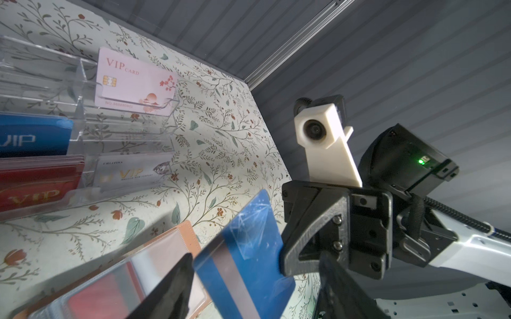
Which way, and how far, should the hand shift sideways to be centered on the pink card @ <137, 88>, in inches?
Left 5.4 inches
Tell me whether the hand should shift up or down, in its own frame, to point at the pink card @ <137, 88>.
Up
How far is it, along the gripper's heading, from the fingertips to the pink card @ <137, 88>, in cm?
16.7 centimeters
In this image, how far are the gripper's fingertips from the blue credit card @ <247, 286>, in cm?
1.6 centimeters
